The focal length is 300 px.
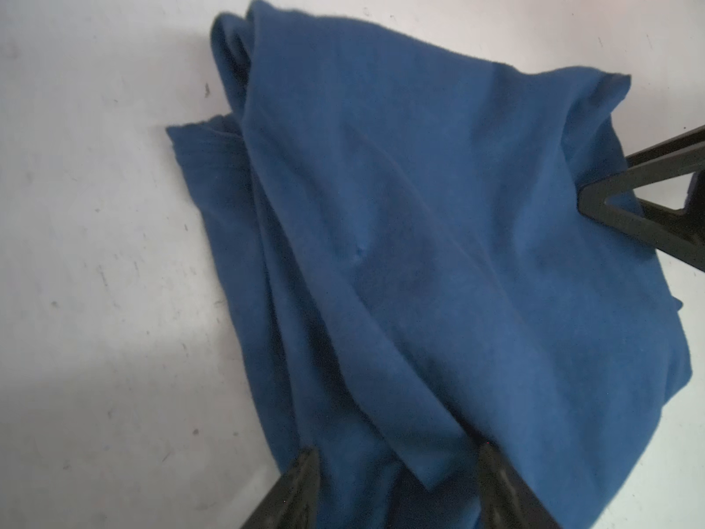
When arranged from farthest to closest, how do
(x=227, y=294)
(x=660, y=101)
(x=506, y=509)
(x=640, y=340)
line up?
1. (x=660, y=101)
2. (x=640, y=340)
3. (x=227, y=294)
4. (x=506, y=509)

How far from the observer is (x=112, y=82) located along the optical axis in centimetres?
11.7

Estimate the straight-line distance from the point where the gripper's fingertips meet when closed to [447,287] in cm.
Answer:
5.3

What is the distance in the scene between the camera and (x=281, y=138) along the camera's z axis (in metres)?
0.091

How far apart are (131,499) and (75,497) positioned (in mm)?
14

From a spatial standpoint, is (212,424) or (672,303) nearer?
(212,424)

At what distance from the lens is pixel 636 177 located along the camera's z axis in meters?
0.138

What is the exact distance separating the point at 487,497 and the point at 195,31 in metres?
0.187

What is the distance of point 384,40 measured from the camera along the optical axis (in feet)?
0.355

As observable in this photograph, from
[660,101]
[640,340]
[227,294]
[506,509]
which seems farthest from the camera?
[660,101]

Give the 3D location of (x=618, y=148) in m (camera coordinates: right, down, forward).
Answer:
(0.158, -0.065, 0.166)

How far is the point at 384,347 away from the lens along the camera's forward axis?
0.296 feet

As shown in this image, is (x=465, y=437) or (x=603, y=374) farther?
(x=603, y=374)

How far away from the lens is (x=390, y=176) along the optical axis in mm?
98

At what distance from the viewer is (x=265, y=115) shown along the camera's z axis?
0.090m

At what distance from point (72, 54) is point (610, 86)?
0.243m

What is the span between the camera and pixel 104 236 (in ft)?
0.350

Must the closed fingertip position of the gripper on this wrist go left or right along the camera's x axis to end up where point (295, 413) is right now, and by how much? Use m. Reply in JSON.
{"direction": "left", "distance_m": 0.028}

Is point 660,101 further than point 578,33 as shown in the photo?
Yes

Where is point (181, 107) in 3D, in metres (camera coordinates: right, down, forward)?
(-0.065, -0.056, 0.123)

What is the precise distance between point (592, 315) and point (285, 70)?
0.161 metres

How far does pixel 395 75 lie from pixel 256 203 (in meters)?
0.066

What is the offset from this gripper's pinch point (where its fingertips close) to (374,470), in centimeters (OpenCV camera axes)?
(-0.1, 1.1, 0.5)

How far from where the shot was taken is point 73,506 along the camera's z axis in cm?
9.1

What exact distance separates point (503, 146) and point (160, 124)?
0.141 metres

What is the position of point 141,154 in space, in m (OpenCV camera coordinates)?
(-0.075, -0.037, 0.115)

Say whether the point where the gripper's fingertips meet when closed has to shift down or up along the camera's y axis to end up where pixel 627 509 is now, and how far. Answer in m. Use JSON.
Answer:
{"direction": "down", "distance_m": 0.094}
